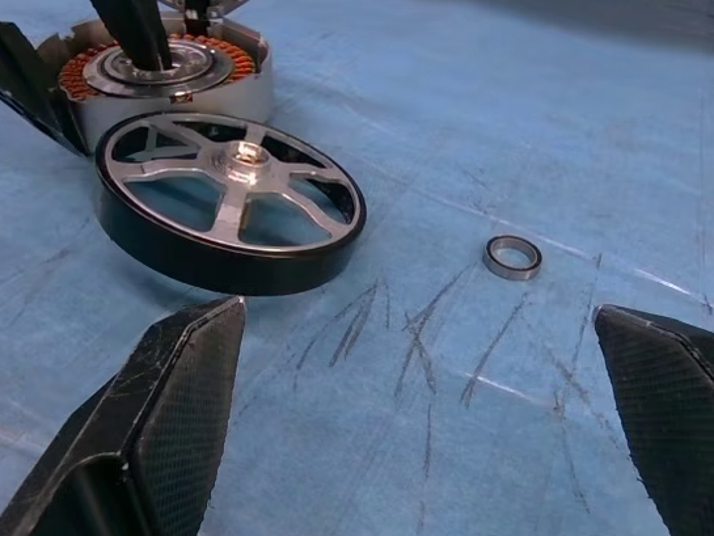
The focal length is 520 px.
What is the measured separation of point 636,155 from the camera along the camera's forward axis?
24.3cm

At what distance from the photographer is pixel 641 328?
0.086 metres

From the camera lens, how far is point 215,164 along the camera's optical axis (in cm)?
16.4

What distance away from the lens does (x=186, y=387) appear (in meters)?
0.073

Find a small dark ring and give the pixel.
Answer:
[511, 258]

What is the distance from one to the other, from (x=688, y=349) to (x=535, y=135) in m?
0.195

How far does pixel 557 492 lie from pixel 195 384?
93 mm

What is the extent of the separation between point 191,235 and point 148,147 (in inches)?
2.04

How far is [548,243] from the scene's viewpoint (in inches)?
7.53

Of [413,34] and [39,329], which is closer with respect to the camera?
[39,329]

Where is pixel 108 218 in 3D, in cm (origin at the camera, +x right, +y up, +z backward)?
(-6.9, 1.4, -14.3)

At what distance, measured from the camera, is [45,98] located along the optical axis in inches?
7.01

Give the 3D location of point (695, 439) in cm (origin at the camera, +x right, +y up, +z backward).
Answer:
(4.7, -2.4, -7.1)

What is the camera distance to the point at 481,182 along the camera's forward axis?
0.714ft

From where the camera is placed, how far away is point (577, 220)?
0.662ft

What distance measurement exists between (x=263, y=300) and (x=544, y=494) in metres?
0.095

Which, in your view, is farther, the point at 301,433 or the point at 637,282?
the point at 637,282

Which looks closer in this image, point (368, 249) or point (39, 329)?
point (39, 329)
